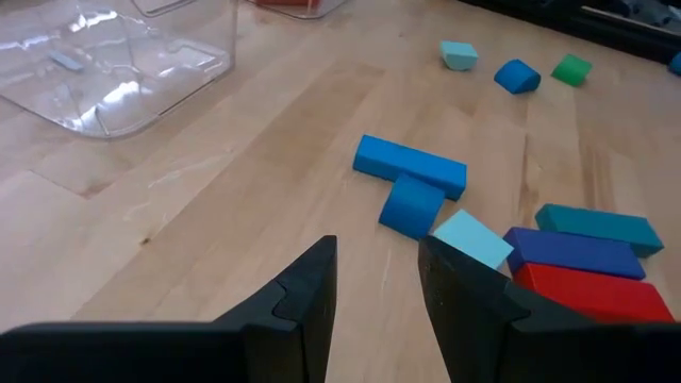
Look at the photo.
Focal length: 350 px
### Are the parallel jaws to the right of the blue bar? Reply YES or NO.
NO.

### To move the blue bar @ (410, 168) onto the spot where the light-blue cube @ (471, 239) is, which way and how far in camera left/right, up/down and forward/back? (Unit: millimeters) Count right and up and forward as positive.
27, -42, -37

